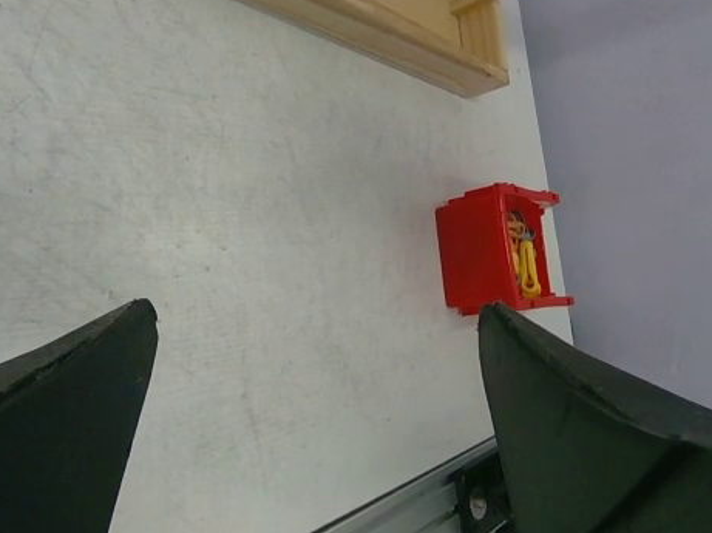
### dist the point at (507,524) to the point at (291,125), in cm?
about 44.5 centimeters

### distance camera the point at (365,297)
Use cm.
about 51.6 centimeters

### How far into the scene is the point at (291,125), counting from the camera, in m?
about 0.474 meters

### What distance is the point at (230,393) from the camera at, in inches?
about 15.7 inches

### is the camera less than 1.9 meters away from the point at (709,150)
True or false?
true

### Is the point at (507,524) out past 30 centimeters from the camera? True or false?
true

